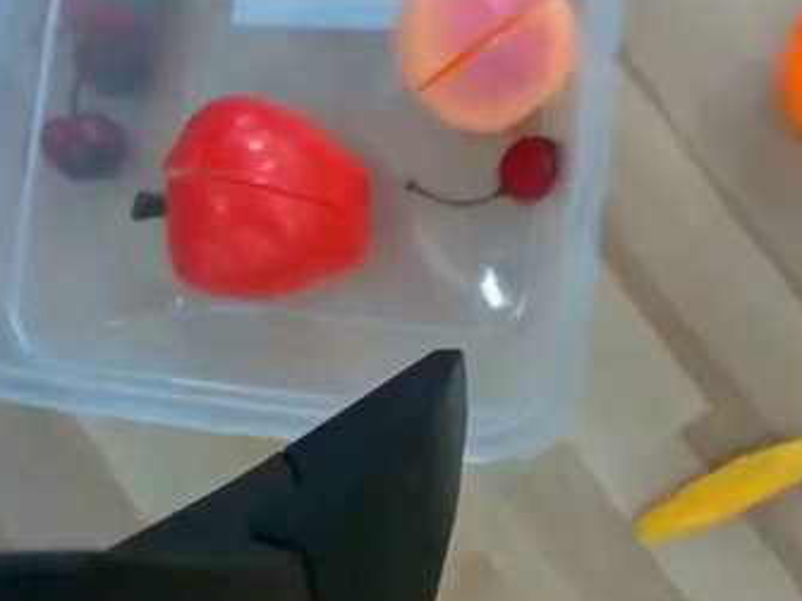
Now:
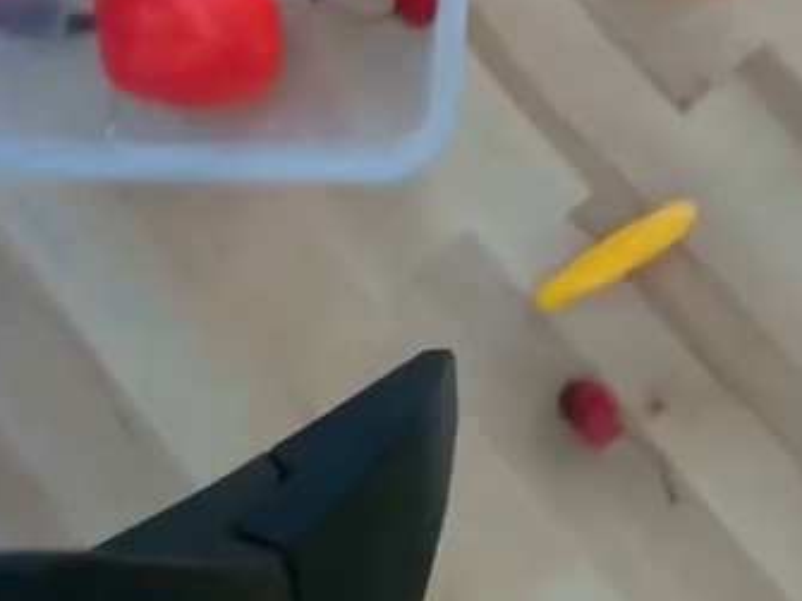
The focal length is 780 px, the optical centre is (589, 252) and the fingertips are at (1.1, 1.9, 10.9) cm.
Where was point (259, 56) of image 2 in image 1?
[343, 243]
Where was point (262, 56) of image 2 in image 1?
[346, 243]
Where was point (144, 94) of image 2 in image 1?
[212, 290]
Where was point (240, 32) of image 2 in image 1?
[323, 220]
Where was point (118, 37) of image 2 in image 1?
[188, 226]
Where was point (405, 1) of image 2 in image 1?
[514, 177]
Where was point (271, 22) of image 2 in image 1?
[358, 204]
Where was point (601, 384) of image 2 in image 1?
out of view
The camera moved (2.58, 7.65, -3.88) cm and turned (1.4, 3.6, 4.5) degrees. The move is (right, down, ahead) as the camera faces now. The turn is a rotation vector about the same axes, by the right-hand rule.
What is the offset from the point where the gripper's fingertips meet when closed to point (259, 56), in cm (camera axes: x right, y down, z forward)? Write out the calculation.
In image 1: (343, 243)
Lens distortion: small
With the camera's turn undone = (343, 243) rotated by (-1.4, -3.6, -4.5) degrees = (289, 284)
Shift in y = 284 - 56 = 228 px
Pixels from centre = 284 - 252 = 32 px
Depth = (focal length * move down - pixels from centre * move ahead) / shift = (780 * 7.65 - 32 * (-3.88)) / 228 = (5967 - (-124.16)) / 228 = 6091.16 / 228 = 26.7 cm
Right of the camera = (x - centre x) * depth / focal length = (259 - 589) * 26.7 / 780 = -11.3 cm
Down from the camera = (y - centre y) * depth / focal length = (56 - 252) * 26.7 / 780 = -6.7 cm
From the fingertips = (right, down, depth) - fingertips = (-11.3, -6.7, 26.7) - (1.1, 1.9, 10.9) = (-12.4, -8.6, 15.8) cm
If I closed now, would that point be between the fingertips? no
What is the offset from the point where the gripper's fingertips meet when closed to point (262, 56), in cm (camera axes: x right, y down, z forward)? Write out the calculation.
In image 1: (346, 243)
Lens distortion: small
With the camera's turn undone = (346, 243) rotated by (-1.4, -3.6, -4.5) degrees = (292, 284)
Shift in y = 284 - 56 = 228 px
Pixels from centre = 284 - 252 = 32 px
Depth = (focal length * move down - pixels from centre * move ahead) / shift = (780 * 7.65 - 32 * (-3.88)) / 228 = (5967 - (-124.16)) / 228 = 6091.16 / 228 = 26.7 cm
Right of the camera = (x - centre x) * depth / focal length = (262 - 589) * 26.7 / 780 = -11.2 cm
Down from the camera = (y - centre y) * depth / focal length = (56 - 252) * 26.7 / 780 = -6.7 cm
From the fingertips = (right, down, depth) - fingertips = (-11.2, -6.7, 26.7) - (1.1, 1.9, 10.9) = (-12.3, -8.6, 15.8) cm
If I closed now, would that point be between the fingertips? no
